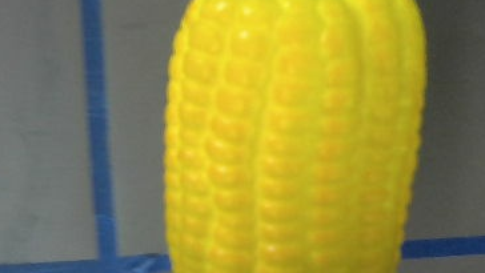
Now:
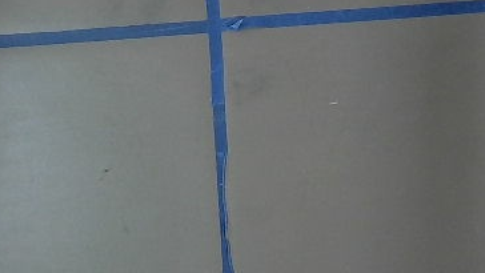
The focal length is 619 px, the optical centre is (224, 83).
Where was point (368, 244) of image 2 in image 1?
out of view
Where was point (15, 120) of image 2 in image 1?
out of view
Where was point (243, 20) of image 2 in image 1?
[154, 261]
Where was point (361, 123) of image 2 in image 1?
out of view
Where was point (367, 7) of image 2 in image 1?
hidden
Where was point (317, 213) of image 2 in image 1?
out of view
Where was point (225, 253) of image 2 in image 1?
out of view
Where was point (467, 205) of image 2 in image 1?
out of view
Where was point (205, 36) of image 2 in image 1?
out of view
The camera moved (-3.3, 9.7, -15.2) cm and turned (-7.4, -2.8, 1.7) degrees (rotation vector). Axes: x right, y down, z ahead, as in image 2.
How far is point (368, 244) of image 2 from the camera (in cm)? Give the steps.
In image 1: out of view, so can't triangulate
Depth by eye ~ 51.3 cm
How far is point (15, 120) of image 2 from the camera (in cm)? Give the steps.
In image 1: out of view, so can't triangulate
Depth by eye ~ 48.1 cm
